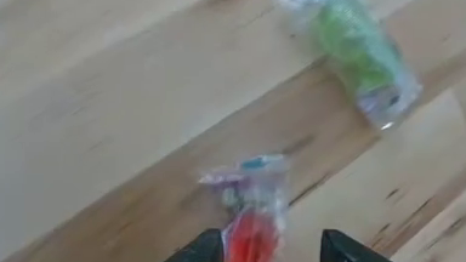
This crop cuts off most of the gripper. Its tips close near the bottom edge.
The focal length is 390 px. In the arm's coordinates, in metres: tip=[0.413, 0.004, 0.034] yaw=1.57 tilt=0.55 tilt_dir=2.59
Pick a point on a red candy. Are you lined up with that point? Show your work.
Red candy: at (248, 255)
Spot straight below the gripper: (235, 243)
Offset right in the picture ≈ 0.005 m
Offset up in the picture ≈ -0.004 m
Picture right, in the arm's axes = (cos(yaw), sin(yaw)) = (cos(1.57), sin(1.57)) = (0.001, 1.000)
Picture up, in the arm's axes = (-sin(yaw), cos(yaw)) = (-1.000, 0.001)
Move = offset right · picture right + offset up · picture up = 0.005 · (0.001, 1.000) + (-0.004) · (-1.000, 0.001) = (0.004, 0.005) m
New position = tip + move = (0.413, 0.004) + (0.004, 0.005) = (0.417, 0.009) m
Distance to move = √(0.004² + 0.005²) = 0.006 m
Lined up (within 0.02 m)? 0.006 < 0.02, so yes
